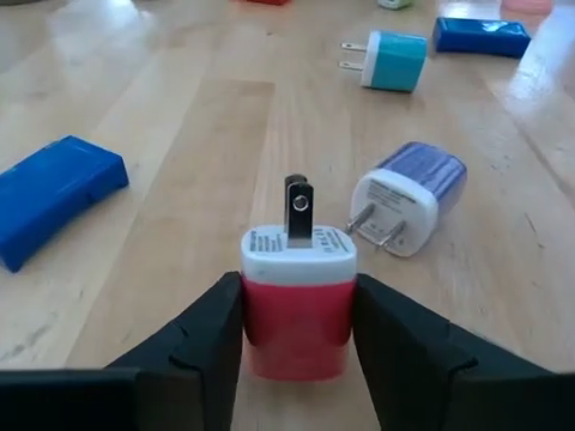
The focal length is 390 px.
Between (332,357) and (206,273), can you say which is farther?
(206,273)

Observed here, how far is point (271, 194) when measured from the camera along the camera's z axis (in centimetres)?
16.3

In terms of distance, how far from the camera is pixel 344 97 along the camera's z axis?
230mm

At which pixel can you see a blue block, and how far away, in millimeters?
[35,214], 130 millimeters

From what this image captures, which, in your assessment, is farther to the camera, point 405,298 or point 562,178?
point 562,178

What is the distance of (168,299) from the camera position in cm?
12.4

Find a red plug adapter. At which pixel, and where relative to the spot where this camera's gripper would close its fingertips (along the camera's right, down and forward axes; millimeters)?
(297, 304), offset (0, 1, -18)

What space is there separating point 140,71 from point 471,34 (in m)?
0.230

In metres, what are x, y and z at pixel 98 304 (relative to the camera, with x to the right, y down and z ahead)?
(-0.061, 0.029, 0.121)

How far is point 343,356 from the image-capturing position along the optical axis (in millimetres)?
103

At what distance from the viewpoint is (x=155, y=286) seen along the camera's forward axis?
127 mm

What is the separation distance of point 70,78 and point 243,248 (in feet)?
0.679

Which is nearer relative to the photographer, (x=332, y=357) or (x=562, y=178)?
(x=332, y=357)

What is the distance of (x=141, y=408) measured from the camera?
0.038 meters

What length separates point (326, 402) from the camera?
4.12 inches

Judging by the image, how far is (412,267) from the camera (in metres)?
0.142

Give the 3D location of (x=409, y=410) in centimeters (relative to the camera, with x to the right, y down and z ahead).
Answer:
(2.3, 3.7, 7.4)

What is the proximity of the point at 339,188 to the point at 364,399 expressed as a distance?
3.51 inches

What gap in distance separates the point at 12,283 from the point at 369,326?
11.7cm

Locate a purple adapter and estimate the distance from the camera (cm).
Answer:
[409,205], 13.6 cm
